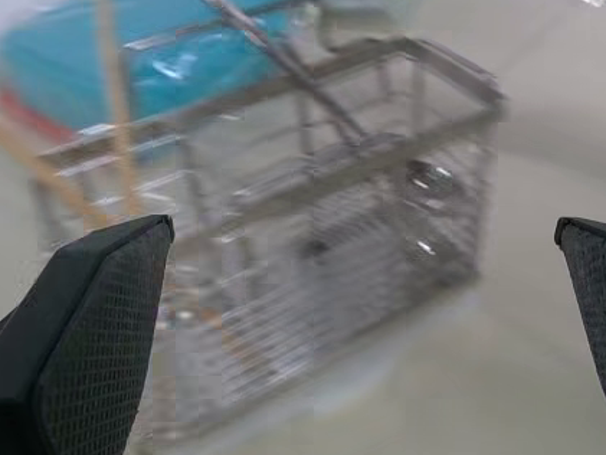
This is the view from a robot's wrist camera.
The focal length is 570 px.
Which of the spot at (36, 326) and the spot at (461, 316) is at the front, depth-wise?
spot at (36, 326)
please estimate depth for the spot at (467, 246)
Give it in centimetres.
33.9
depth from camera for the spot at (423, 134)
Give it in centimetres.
22.8
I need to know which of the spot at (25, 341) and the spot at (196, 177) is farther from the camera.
spot at (196, 177)
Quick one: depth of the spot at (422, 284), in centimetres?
32.9
